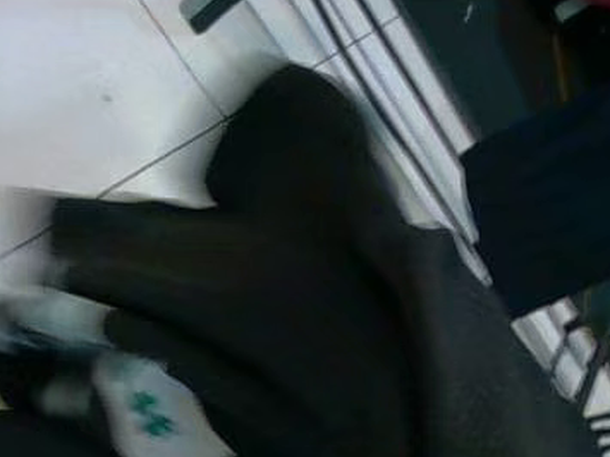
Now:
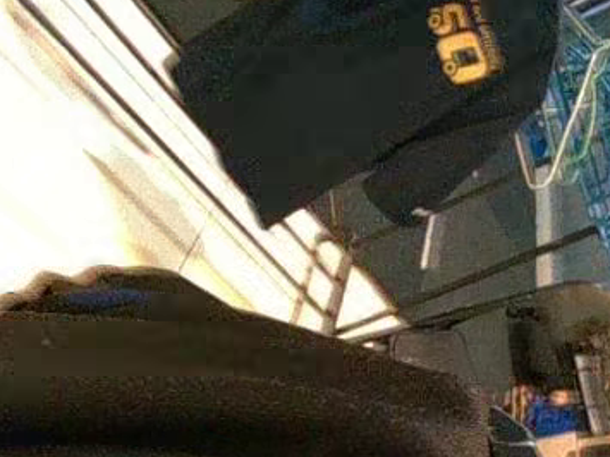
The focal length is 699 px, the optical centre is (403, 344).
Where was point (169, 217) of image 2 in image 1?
hidden
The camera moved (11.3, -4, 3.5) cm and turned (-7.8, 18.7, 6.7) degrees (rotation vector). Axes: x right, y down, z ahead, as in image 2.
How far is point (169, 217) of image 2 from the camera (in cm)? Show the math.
Same point in image 1: hidden, so can't triangulate
Estimated depth ≈ 121.5 cm
